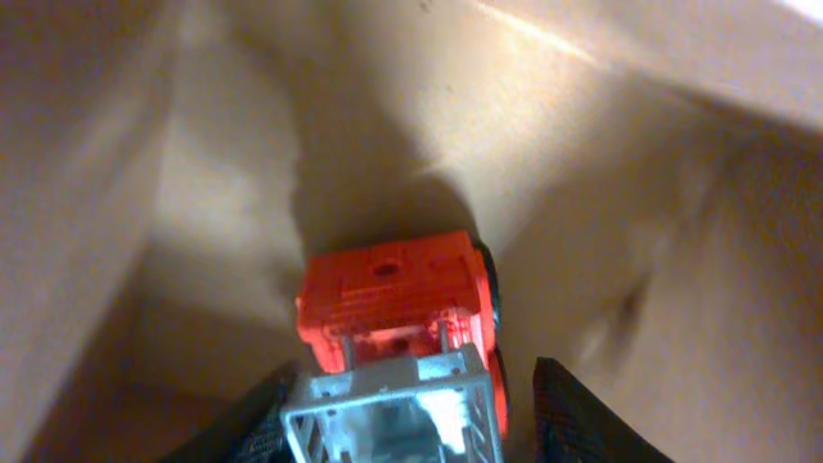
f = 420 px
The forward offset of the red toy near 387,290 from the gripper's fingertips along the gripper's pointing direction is 21 millimetres.
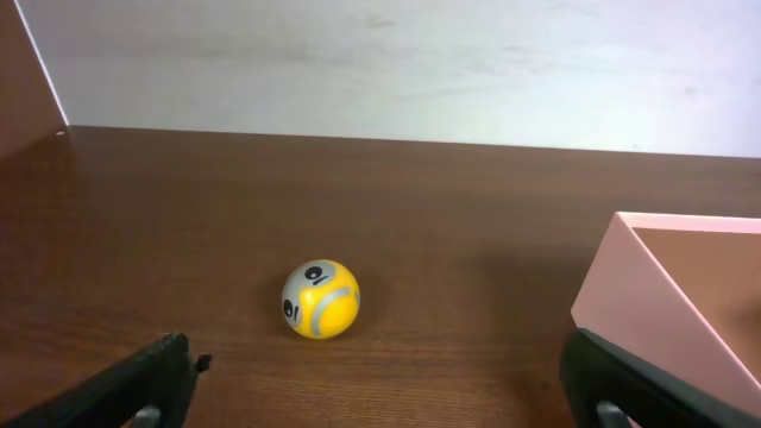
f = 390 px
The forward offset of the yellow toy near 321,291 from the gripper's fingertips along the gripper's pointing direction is 151 millimetres.
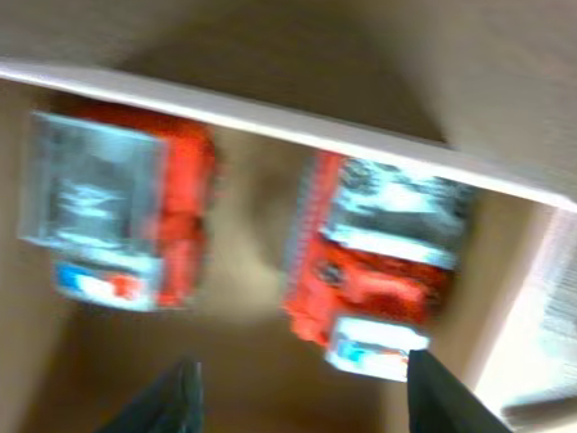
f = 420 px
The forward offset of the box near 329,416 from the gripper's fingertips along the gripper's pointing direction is 123 millimetres.
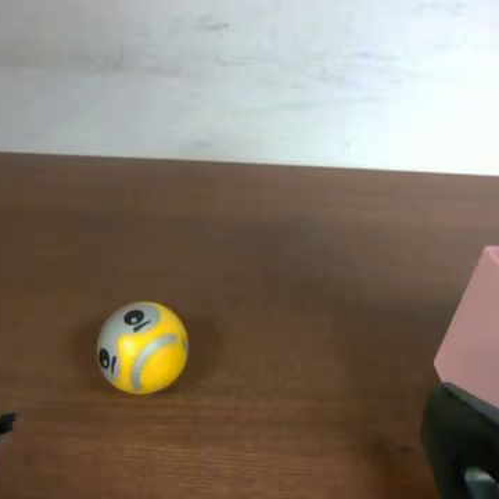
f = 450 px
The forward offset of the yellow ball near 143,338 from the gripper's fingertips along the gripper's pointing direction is 152 millimetres.
